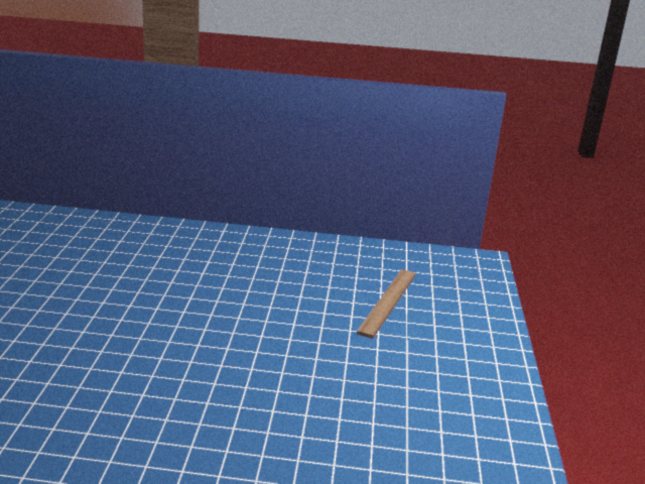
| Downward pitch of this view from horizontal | 26 degrees |
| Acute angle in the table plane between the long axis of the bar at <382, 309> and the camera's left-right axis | 68 degrees |
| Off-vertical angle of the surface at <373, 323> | 89 degrees |
